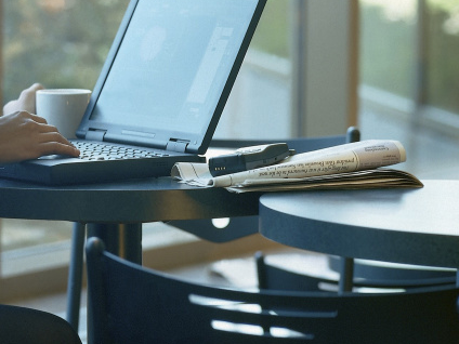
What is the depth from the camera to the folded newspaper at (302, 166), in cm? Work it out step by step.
Edge pixels: (170, 173), (405, 155)
Physical span across the view ~ 31.1 cm
Span in the image = sqrt((405 - 170)**2 + (173 - 155)**2) = 236 px
Focal length ~ 2200 px
Depth = focal length * physical span / span in the image = 2200 * 31.1 / 236 = 289.9 cm
